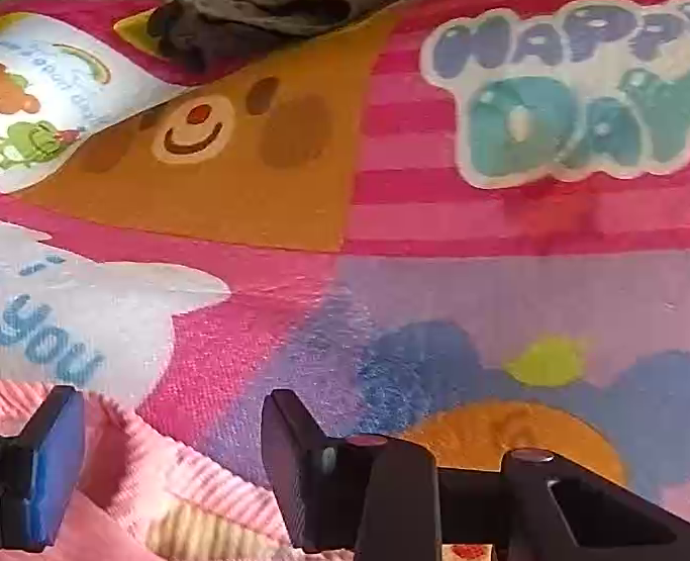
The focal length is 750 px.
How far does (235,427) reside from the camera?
0.230m

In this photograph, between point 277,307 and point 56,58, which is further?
point 56,58

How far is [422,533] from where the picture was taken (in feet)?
0.252

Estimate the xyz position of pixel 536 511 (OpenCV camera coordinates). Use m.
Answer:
(0.023, 0.026, 0.081)

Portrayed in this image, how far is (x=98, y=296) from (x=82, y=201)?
122 millimetres

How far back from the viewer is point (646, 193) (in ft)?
0.788

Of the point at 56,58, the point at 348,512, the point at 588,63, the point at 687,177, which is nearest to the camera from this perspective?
the point at 348,512

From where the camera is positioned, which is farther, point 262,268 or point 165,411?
point 262,268

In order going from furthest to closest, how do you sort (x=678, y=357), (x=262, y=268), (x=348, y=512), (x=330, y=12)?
(x=330, y=12), (x=262, y=268), (x=678, y=357), (x=348, y=512)

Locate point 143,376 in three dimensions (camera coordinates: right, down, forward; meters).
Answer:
(-0.064, 0.032, 0.237)

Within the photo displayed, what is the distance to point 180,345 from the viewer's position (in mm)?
250

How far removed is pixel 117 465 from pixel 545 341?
0.137 metres

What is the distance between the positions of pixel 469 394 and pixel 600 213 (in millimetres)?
75

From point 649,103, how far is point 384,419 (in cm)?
14.5

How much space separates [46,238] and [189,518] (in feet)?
0.596

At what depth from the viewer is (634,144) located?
25.0 centimetres

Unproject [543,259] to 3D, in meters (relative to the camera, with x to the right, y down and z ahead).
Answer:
(0.069, -0.006, 0.254)

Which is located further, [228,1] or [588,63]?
[228,1]

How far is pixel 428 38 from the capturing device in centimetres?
32.1

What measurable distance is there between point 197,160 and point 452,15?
0.138 m

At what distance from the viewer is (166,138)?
0.371m

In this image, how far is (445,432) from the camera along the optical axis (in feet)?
0.766

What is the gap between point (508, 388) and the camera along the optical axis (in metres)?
0.236
